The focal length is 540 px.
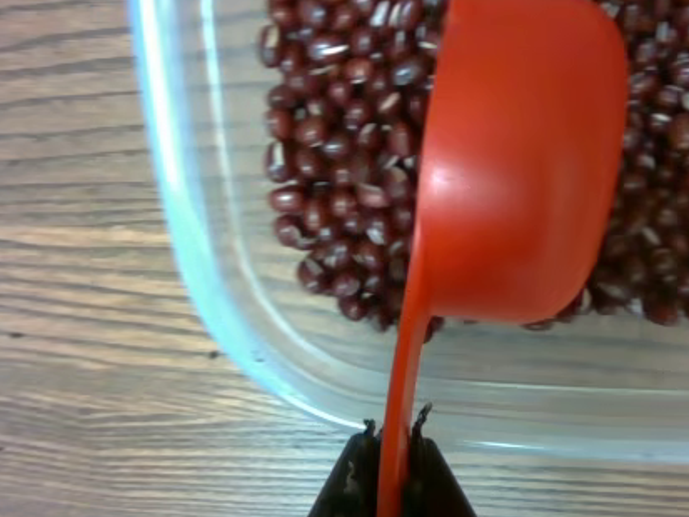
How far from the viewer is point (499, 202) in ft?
0.28

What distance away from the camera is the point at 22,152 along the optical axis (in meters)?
0.19

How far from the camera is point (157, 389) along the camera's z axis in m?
0.21

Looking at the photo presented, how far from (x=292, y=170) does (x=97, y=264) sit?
9.8 cm

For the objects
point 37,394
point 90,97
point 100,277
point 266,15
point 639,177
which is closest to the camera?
point 639,177

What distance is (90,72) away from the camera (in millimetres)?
171

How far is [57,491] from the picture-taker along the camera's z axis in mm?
237

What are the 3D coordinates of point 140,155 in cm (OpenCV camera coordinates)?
(-6.3, -3.2, 17.6)

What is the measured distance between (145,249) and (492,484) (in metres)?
0.14

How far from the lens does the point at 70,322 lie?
8.07 inches

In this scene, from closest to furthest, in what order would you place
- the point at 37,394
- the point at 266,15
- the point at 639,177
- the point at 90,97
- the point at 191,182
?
the point at 191,182, the point at 639,177, the point at 266,15, the point at 90,97, the point at 37,394

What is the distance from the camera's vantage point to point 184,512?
22.5 centimetres

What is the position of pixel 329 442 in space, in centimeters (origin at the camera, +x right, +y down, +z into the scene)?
(-0.5, 6.7, 19.7)

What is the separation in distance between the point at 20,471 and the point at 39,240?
0.351 feet

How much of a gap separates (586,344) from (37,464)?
220 millimetres

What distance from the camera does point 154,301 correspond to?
19.4 centimetres

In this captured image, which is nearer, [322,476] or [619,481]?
[619,481]

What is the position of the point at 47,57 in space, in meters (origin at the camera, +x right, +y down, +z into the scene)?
(-0.088, -0.060, 0.173)

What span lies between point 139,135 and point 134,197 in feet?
0.07

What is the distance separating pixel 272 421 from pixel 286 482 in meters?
0.03

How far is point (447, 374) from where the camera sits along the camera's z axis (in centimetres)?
17.7

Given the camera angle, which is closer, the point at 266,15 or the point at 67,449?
the point at 266,15

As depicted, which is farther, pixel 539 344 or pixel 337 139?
pixel 539 344
